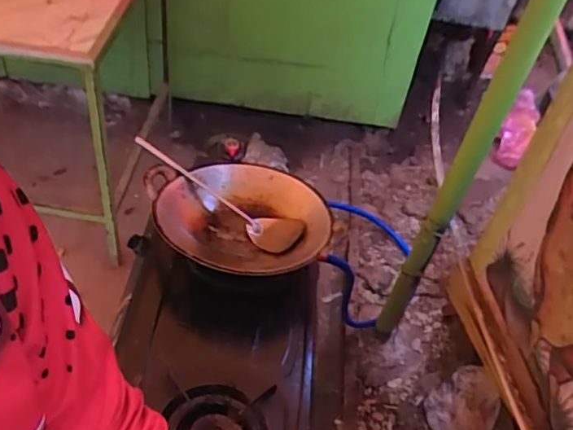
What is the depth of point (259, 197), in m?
1.04
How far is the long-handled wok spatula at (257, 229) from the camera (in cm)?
112.0
